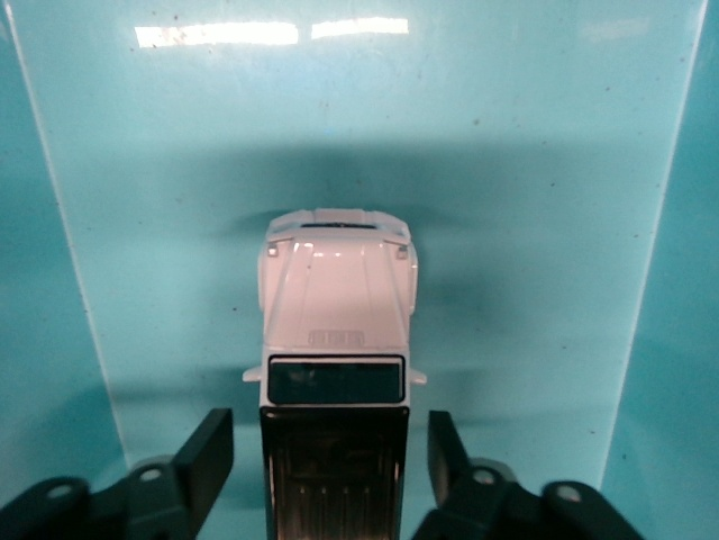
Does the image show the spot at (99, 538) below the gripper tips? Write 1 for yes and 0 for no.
1

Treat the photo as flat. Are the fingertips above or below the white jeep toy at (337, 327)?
below

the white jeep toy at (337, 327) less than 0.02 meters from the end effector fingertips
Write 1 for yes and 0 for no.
0

